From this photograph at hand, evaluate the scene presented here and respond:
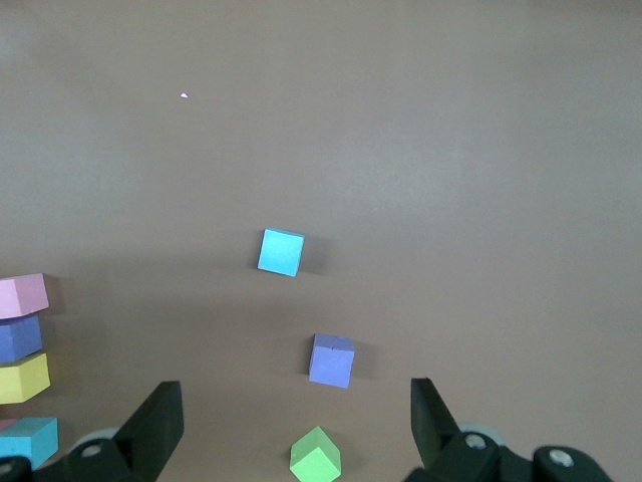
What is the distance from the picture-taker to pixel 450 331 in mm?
647

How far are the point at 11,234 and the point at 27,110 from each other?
8.09 inches

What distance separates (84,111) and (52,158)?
0.093m

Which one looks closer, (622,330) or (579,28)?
(579,28)

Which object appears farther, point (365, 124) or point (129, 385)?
point (129, 385)

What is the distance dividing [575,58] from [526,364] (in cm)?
49.8

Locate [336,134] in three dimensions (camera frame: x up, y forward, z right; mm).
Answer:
(173, 621, 21)

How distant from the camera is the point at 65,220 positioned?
640mm

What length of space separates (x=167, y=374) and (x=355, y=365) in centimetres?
32.3

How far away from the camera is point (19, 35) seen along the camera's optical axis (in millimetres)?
616

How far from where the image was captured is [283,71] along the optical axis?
0.613 metres

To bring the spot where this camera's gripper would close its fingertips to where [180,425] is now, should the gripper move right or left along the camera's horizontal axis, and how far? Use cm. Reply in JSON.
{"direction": "left", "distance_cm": 4.4}

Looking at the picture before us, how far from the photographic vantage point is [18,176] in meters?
0.635

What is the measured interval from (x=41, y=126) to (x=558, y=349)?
0.931 metres

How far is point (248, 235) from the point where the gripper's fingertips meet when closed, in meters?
0.492

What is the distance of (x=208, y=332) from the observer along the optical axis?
654 mm

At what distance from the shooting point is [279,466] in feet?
2.209

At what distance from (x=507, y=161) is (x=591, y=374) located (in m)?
0.387

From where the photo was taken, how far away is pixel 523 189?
0.623m

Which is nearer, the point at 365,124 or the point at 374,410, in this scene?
the point at 365,124

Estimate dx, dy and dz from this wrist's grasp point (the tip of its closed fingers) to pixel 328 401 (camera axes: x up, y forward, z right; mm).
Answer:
(-211, 497, 19)

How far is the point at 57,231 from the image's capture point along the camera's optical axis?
2.108 ft

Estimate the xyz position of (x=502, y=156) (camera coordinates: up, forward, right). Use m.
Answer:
(0.139, 0.619, 0.286)

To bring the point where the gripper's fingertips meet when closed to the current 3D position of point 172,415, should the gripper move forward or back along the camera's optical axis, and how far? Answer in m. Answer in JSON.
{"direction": "back", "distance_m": 0.024}

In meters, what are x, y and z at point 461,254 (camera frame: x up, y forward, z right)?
(-0.020, 0.635, 0.227)
